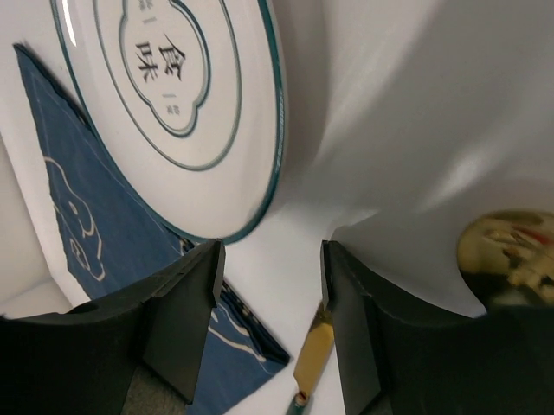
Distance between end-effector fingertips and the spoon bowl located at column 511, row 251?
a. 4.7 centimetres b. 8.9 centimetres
b
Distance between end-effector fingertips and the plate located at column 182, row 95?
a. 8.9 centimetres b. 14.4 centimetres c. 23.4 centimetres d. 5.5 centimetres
a
